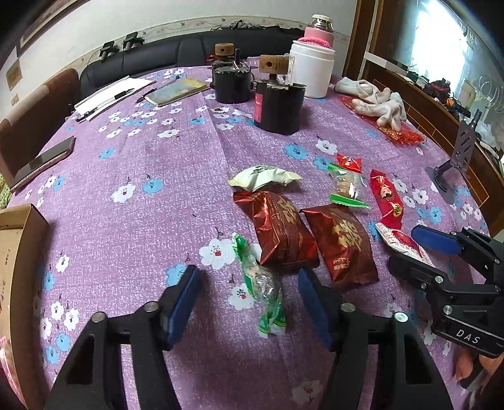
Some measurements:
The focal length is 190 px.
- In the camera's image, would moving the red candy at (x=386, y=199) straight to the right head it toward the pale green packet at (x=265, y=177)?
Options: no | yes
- no
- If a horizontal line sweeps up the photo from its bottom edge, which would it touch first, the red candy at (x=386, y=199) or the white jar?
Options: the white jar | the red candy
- the red candy
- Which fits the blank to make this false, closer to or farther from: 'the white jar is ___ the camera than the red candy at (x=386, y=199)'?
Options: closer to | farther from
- closer to
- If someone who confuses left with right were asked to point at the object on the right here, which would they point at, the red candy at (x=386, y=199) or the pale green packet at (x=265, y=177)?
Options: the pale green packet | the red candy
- the pale green packet
